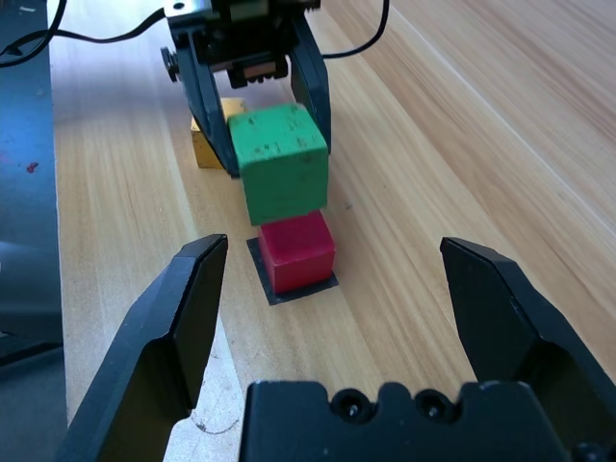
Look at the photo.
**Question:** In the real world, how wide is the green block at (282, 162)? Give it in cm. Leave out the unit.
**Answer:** 4.1

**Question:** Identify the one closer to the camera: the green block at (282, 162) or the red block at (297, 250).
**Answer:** green block

